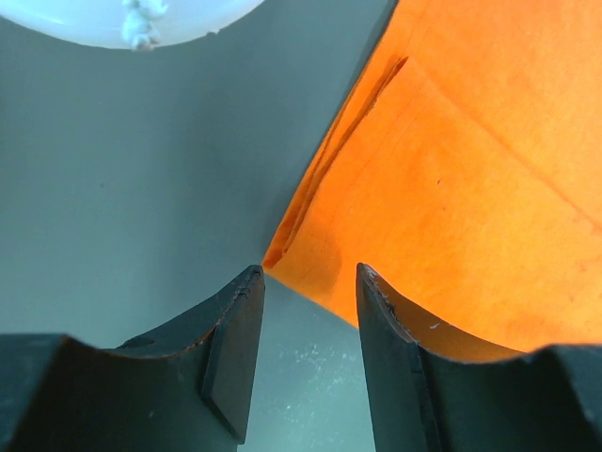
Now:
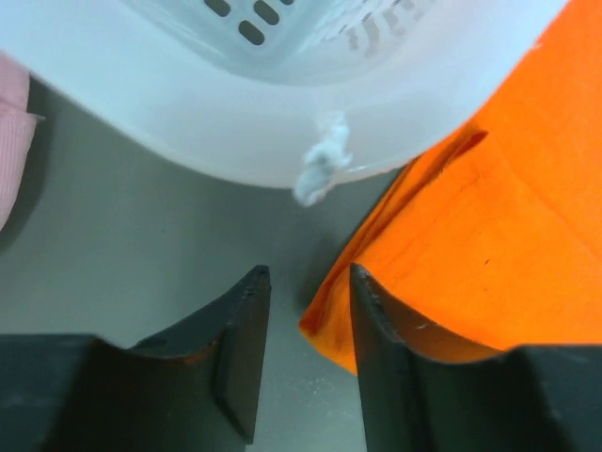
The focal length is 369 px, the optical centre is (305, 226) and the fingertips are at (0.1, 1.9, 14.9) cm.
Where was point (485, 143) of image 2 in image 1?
[408, 67]
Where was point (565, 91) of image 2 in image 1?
[480, 22]
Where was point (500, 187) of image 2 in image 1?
[431, 109]
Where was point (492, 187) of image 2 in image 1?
[425, 108]
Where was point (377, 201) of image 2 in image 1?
[321, 142]
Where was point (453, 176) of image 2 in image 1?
[387, 104]
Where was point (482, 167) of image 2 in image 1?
[411, 90]
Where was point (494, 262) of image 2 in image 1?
[445, 180]
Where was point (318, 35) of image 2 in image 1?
out of view
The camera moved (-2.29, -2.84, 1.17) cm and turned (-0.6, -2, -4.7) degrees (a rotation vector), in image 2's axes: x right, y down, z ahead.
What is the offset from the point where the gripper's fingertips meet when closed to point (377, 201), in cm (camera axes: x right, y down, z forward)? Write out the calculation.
Same point in image 1: (321, 142)
Lens distortion: small
With the camera's turn undone = (321, 142) rotated by (0.6, 2, 4.7) degrees = (341, 140)
Parallax in y = 140 - 201 = -61 px
Pixels from centre = 140 - 226 = -86 px
Depth = (focal length × move down - pixels from centre × move ahead) / parallax = (369 × (-2.84) - (-86) × 1.17) / (-61) = (-1047.96 - (-100.62)) / (-61) = -947.34 / (-61) = 15.5 cm
Right of the camera = (x - centre x) × depth / focal length = (377 - 305) × 15.5 / 369 = 3.0 cm
Down from the camera = (y - centre y) × depth / focal length = (201 - 226) × 15.5 / 369 = -1.1 cm
Offset = (right, down, depth) - fingertips = (3.0, -1.1, 15.5) - (0.1, 1.9, 14.9) = (2.9, -3.0, 0.6) cm
Between the fingers? no
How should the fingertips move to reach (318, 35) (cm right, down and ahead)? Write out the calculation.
Same point in image 1: out of view, so can't triangulate
Depth by eye ≈ 13.7 cm
Right of the camera = (x - centre x) × depth / focal length = (318 - 305) × 13.7 / 369 = 0.5 cm
Down from the camera = (y - centre y) × depth / focal length = (35 - 226) × 13.7 / 369 = -7.1 cm
Offset = (right, down, depth) - fingertips = (0.5, -7.1, 13.7) - (0.1, 1.9, 14.9) = (0.4, -9.0, -1.2) cm
Between the fingers? no
